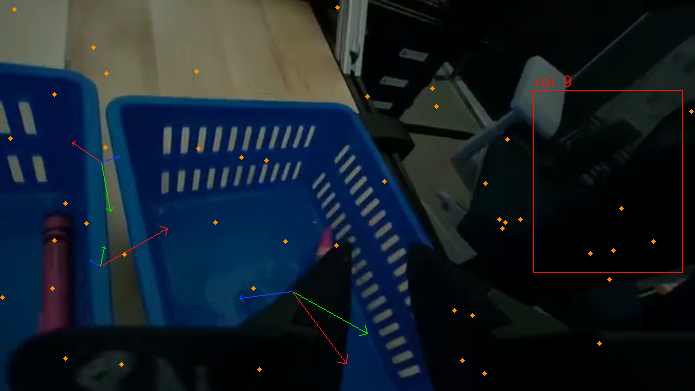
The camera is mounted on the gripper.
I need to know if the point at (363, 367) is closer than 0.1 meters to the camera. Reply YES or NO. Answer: NO
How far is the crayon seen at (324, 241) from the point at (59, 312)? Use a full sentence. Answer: The point at (59, 312) lies at a distance from the crayon seen at (324, 241) of about 0.116 meters.
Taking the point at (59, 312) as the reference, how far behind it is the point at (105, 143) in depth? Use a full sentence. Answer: Seen from the camera, the point at (105, 143) lies further off than the point at (59, 312) by about 0.051 meters.
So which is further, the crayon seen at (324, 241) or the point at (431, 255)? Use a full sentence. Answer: Of the two, the crayon seen at (324, 241) and the point at (431, 255), the farther is the crayon seen at (324, 241).
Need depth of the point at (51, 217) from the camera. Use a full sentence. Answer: The camera is separated from the point at (51, 217) by 0.138 meters.
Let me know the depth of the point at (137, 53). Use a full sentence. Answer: Looking through the camera, the point at (137, 53) is about 0.218 meters away.
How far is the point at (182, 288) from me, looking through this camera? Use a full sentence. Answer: The point at (182, 288) has a depth from the camera of 0.153 meters.
